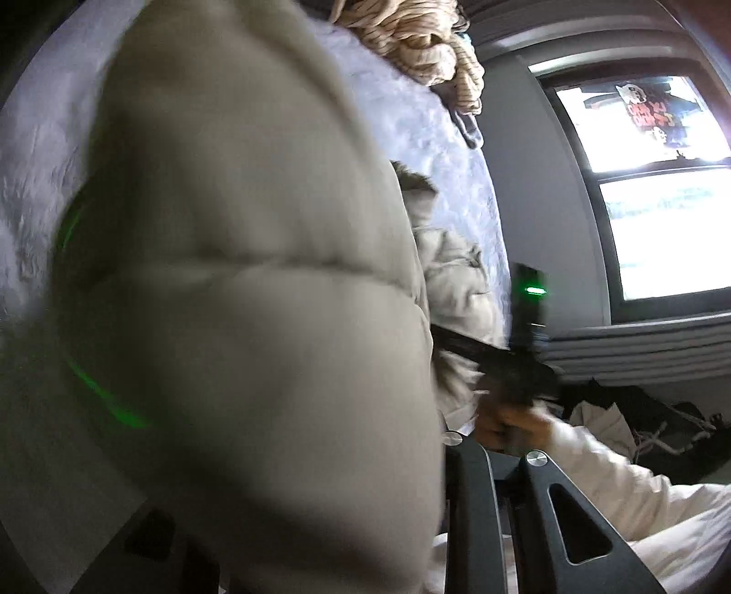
The z-distance from the camera to the point at (569, 420) is 72 cm.
In this image, the depth of the point at (495, 370) is roughly 22 cm.
Along the camera's viewing axis, the point at (439, 81) is 55 cm out.
